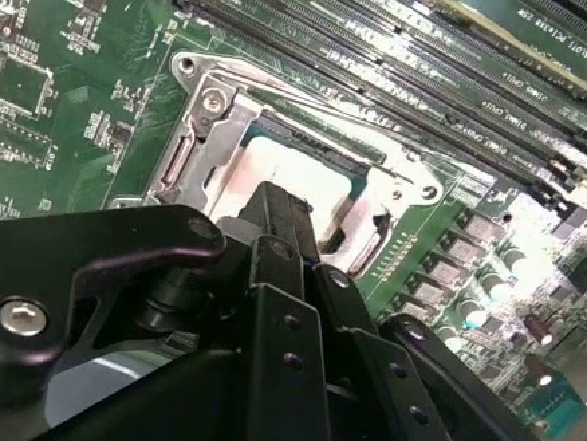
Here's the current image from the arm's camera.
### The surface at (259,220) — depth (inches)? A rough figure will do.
6 inches

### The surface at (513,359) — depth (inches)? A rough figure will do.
9 inches

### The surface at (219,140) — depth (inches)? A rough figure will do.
7 inches

